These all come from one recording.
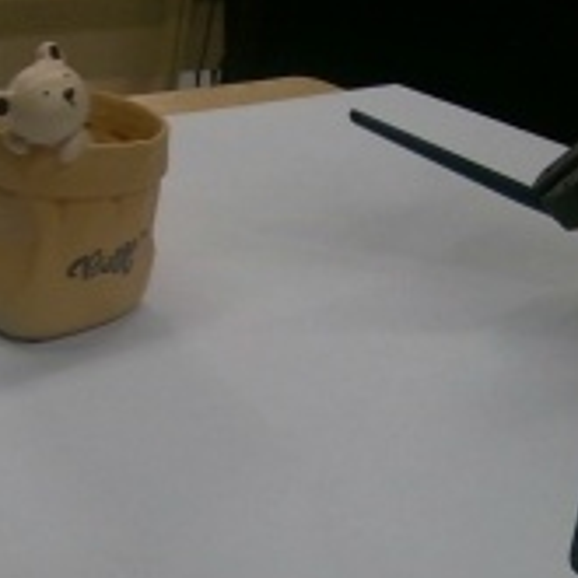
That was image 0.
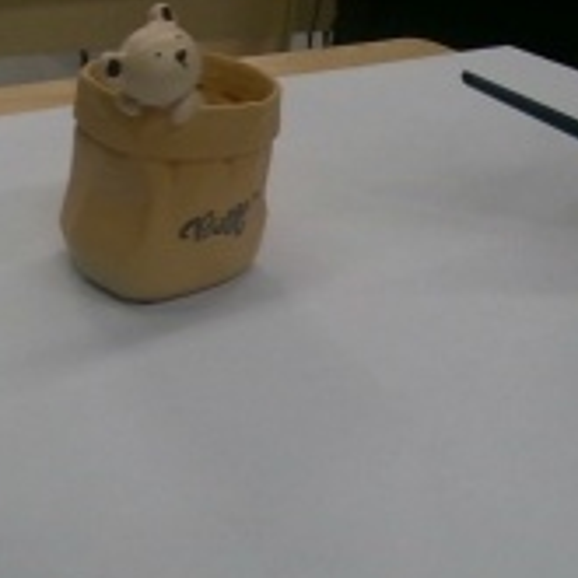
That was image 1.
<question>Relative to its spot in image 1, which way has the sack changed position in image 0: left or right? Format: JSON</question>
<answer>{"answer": "left"}</answer>
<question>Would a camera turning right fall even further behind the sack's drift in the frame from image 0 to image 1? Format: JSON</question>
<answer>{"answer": "no"}</answer>
